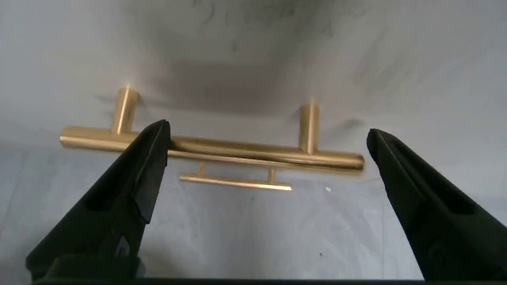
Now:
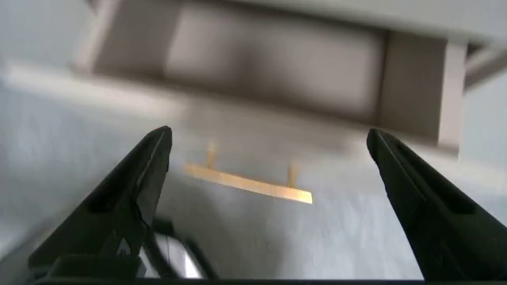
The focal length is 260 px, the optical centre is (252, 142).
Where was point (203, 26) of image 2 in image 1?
out of view
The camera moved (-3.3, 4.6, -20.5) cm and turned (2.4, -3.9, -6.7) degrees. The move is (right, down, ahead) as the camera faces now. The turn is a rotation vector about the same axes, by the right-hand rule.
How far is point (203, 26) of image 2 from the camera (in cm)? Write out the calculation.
In image 1: out of view, so can't triangulate
Estimated depth: about 40.2 cm
